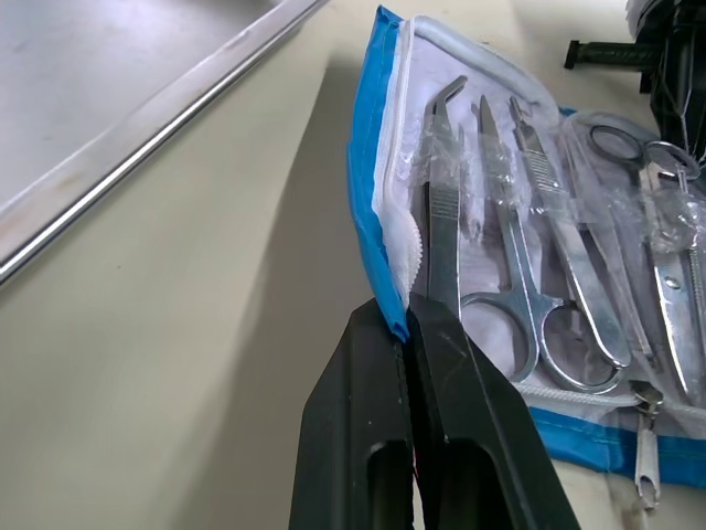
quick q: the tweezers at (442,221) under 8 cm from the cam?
No
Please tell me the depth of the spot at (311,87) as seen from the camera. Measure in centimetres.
It's roughly 17.4 cm from the lens.
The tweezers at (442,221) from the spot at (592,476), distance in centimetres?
Approximately 7.3 cm.
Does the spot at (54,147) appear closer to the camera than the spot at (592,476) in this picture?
No
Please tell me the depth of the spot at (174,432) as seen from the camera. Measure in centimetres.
The spot at (174,432) sits about 8.4 cm away.
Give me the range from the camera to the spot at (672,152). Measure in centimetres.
17.4 cm.
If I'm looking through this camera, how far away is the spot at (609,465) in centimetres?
The camera is 10.1 cm from the spot at (609,465).
